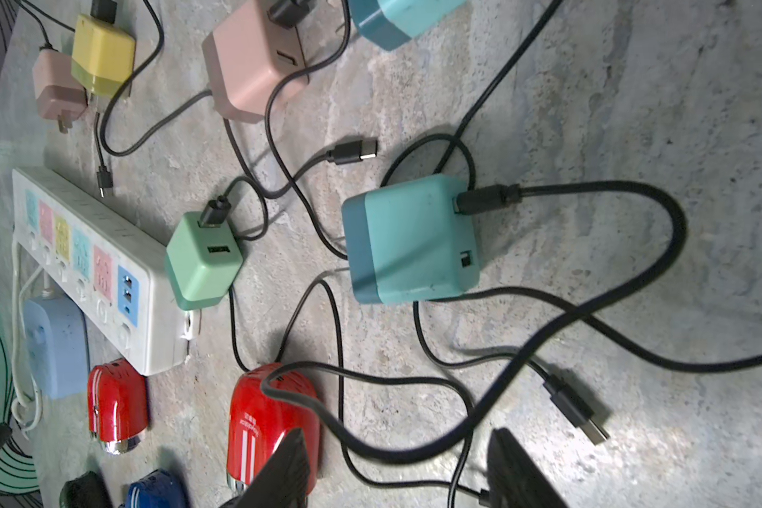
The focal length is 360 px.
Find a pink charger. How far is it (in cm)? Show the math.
Location: (252, 51)
Endpoints: (214, 98), (283, 27)
Size in the image = sqrt((283 - 214)^2 + (98 - 27)^2) = 99 px
Physical size: about 4.8 cm
Depth = focal length * physical size / size in the image = 360 * 4.8 / 99 = 17.5 cm
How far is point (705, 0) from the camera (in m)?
0.102
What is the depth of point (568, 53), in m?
0.122
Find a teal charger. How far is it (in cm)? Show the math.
Location: (412, 249)
Endpoints: (347, 251), (473, 230)
Size in the image = sqrt((473 - 347)^2 + (251 - 230)^2) = 128 px
Physical size: about 4.7 cm
Depth = focal length * physical size / size in the image = 360 * 4.7 / 128 = 13.2 cm
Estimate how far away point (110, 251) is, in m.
0.263
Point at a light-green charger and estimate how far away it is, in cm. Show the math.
Location: (206, 258)
Endpoints: (190, 211), (214, 304)
Size in the image = sqrt((214 - 190)^2 + (304 - 211)^2) = 96 px
Physical size: about 5.5 cm
Depth = focal length * physical size / size in the image = 360 * 5.5 / 96 = 20.6 cm
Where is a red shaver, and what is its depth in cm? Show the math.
Location: (116, 390)
Endpoints: (89, 408), (147, 404)
Size in the image = sqrt((147 - 89)^2 + (408 - 404)^2) = 58 px
Physical size: about 4.9 cm
Depth = focal length * physical size / size in the image = 360 * 4.9 / 58 = 30.4 cm
